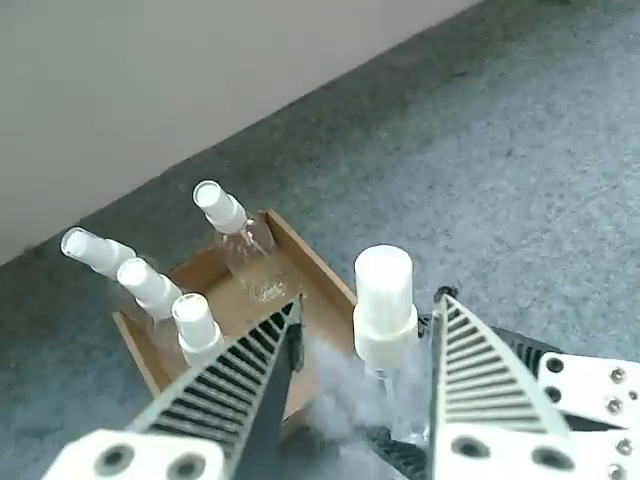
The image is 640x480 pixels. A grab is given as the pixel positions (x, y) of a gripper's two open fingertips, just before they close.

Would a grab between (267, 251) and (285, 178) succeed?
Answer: No

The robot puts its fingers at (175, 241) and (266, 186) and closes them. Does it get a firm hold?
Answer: Yes

